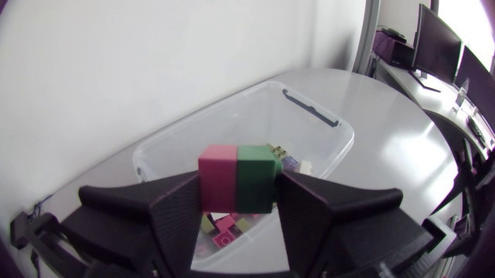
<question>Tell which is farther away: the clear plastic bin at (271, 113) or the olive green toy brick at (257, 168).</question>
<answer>clear plastic bin</answer>
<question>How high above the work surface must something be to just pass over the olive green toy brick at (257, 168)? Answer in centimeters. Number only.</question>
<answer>27.0</answer>
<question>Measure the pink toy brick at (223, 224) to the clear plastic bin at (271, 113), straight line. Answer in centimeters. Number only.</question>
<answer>23.3</answer>
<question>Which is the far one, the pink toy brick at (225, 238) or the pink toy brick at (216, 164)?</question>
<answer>pink toy brick at (225, 238)</answer>
